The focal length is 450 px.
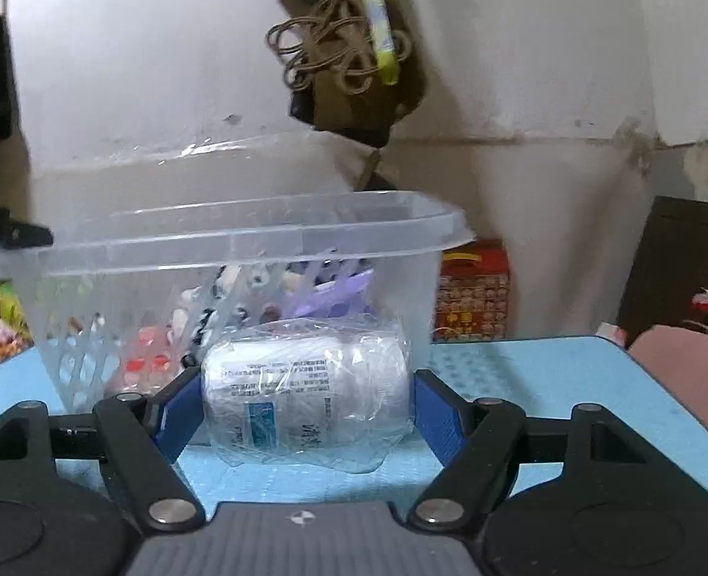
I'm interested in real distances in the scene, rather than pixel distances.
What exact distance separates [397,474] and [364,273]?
106mm

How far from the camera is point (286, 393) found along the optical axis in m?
0.12

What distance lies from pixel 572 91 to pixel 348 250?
1.17m

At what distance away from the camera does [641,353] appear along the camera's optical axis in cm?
76.3

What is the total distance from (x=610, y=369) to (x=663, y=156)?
1102mm

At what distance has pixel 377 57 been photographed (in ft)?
2.56

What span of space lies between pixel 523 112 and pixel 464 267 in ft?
1.44

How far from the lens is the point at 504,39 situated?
101.9 cm

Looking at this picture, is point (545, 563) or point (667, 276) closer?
point (545, 563)

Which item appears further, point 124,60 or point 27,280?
point 124,60

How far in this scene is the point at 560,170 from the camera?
3.627ft

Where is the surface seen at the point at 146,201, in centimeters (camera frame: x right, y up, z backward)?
(-53.0, 22.1, -106.9)

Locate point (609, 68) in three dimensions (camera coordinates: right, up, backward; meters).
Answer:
(0.745, 0.606, -1.037)

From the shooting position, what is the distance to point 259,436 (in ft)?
0.40

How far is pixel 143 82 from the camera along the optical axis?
1.00 m

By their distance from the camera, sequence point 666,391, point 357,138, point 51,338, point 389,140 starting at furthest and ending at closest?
point 389,140 → point 357,138 → point 666,391 → point 51,338

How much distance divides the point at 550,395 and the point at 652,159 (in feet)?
3.90

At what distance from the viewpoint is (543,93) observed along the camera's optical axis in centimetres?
105.6

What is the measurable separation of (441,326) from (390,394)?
1030mm

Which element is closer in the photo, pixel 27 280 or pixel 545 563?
pixel 545 563

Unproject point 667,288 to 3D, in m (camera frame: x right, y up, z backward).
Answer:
(0.809, -0.009, -0.969)

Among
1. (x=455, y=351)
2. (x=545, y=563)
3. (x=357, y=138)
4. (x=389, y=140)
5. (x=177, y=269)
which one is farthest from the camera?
(x=389, y=140)

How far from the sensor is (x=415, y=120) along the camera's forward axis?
106.4 centimetres
